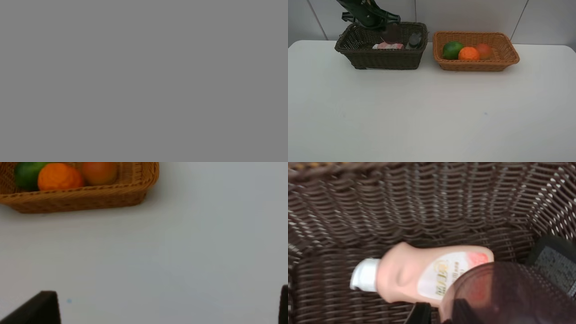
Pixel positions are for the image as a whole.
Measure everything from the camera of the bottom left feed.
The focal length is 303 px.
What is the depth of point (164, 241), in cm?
48.2
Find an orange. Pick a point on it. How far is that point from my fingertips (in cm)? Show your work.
Where the fingertips would meet: at (166, 301), depth ~ 12.0 cm
Orange: at (58, 176), depth ~ 49.1 cm
Ahead = object depth - fingertip depth = 49.1 - 12.0 = 37.1 cm
Right of the fingertips ~ -16.7 cm
Down from the fingertips ~ -10.8 cm
Total distance = sqrt(ahead**2 + right**2 + down**2) = sqrt(37.1**2 + (-16.7)**2 + (-10.8)**2) = 42.1 cm
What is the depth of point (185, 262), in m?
0.454
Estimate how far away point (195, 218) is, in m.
0.513
